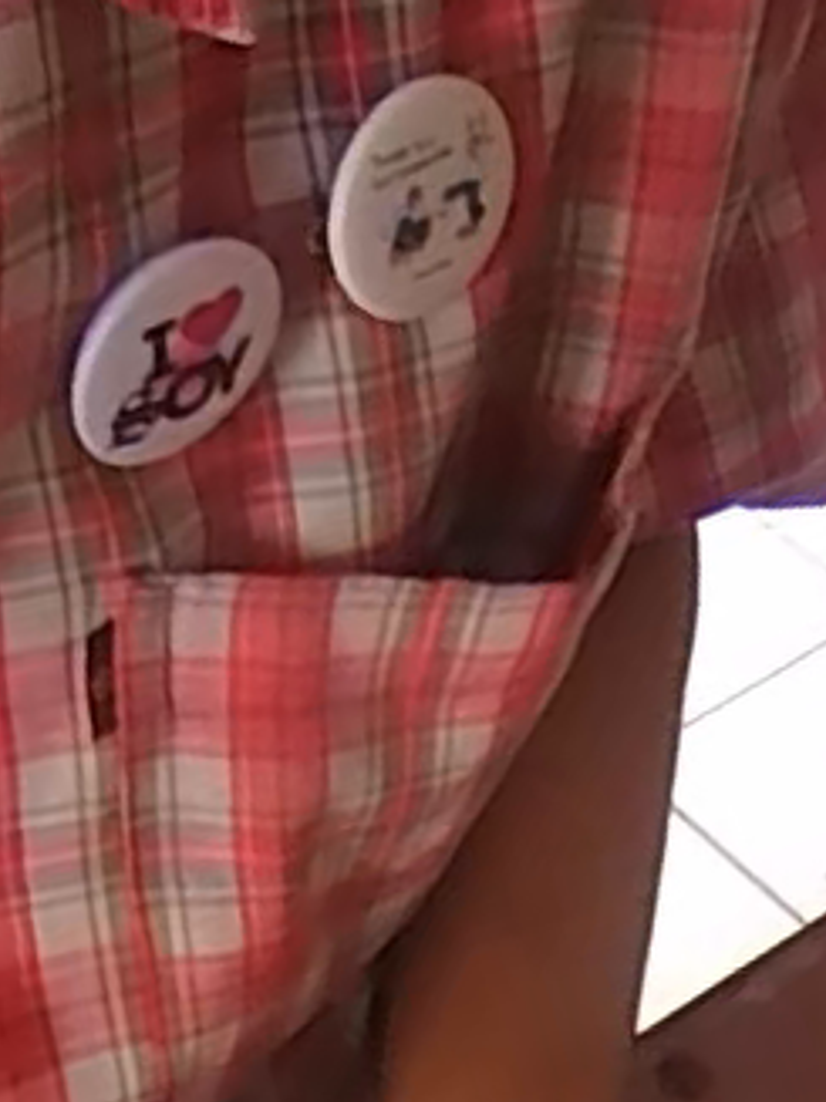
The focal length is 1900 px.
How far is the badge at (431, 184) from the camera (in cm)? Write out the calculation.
Opposite edges: (419, 77), (419, 319)
True span ~ 3.1 cm
Apparent span = 319 - 77 = 242 px
Distance from the camera = focal length * true span / apparent span = 1900 * 3.1 / 242 = 24.3 cm
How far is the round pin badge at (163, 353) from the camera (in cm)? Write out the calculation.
Opposite edges: (79, 445), (269, 256)
True span ~ 3.2 cm
Apparent span = sqrt((269 - 79)**2 + (445 - 256)**2) = 268 px
Distance from the camera = focal length * true span / apparent span = 1900 * 3.2 / 268 = 22.7 cm
